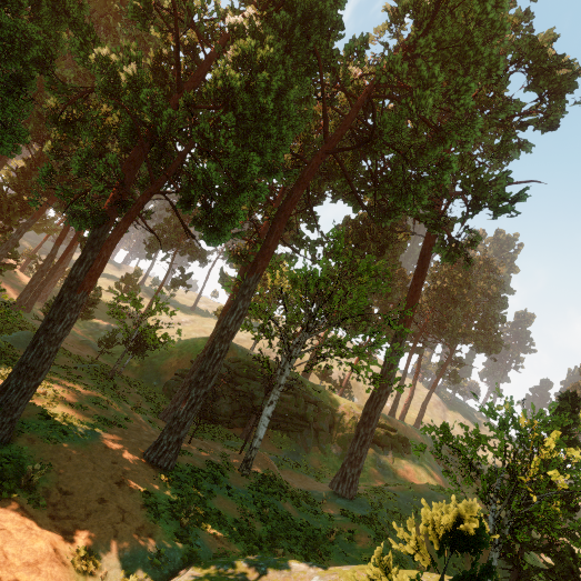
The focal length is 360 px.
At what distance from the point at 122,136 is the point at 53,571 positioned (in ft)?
54.2

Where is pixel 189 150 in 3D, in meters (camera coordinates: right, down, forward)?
(-4.77, -6.50, 17.09)

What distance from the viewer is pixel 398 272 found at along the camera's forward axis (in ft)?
192

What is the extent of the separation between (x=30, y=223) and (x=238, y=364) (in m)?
23.5

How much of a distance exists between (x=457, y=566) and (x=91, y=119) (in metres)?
37.6

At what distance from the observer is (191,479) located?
659 inches

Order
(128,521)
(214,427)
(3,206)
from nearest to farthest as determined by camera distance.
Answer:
(128,521)
(214,427)
(3,206)

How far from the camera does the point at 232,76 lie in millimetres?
14714

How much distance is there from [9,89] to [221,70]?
35.4ft

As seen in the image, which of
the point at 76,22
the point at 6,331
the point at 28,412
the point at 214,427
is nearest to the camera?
the point at 28,412

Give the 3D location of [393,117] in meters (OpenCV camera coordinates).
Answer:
(5.66, -9.44, 20.41)

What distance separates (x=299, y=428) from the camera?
3705 cm

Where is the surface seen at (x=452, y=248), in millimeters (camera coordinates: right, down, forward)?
(11927, -2985, 26765)

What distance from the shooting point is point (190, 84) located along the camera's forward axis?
20.0 m

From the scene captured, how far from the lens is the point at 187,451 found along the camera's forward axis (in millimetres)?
20057

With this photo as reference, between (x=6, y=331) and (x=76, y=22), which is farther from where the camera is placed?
(x=6, y=331)

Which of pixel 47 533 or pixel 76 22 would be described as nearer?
pixel 47 533

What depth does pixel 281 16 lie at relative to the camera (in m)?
17.9

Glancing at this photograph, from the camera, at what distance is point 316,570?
9512mm

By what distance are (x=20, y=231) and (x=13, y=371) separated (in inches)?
906

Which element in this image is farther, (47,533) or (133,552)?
(133,552)

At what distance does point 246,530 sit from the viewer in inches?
576

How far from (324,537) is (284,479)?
9068mm
